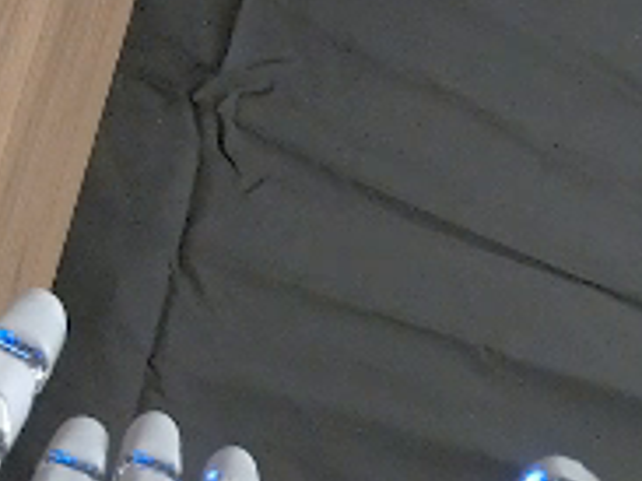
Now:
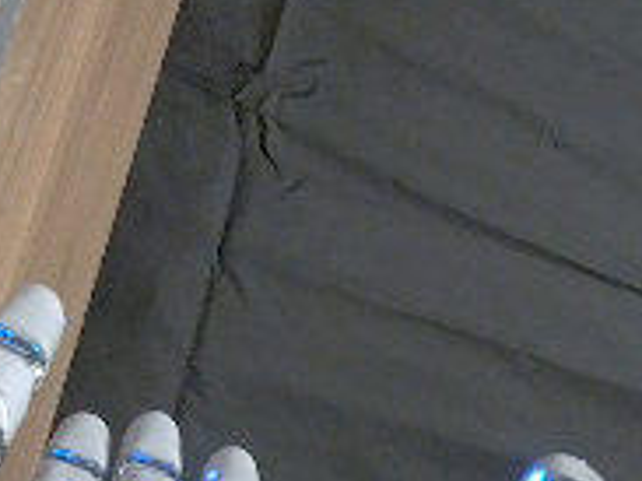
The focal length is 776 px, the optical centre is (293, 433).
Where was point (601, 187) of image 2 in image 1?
[558, 184]
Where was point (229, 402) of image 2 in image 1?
[192, 401]
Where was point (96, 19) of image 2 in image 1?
[41, 27]
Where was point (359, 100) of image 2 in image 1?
[317, 98]
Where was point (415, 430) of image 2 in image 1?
[377, 425]
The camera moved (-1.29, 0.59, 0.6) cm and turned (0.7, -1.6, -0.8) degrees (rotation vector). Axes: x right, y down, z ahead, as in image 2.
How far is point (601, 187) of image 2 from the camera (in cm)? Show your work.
In image 1: (558, 184)
Lens distortion: small, but non-square pixels can throw off triangulation
Depth by eye ≈ 71.6 cm
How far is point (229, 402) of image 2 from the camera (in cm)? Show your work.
In image 1: (192, 401)
Lens distortion: small
Corrected for the turn = (192, 401) rotated by (-0.7, 1.6, 0.8) degrees = (214, 409)
Disparity in x = 214 - 229 = -15 px
Pixels from centre = 214 - 293 = -79 px
Depth = (focal length * move right - pixels from centre * move ahead) / disparity = (776 * (-1.29) - (-79) * 0.6) / (-15) = (-1001.04 - (-47.4)) / (-15) = -953.64 / (-15) = 63.6 cm
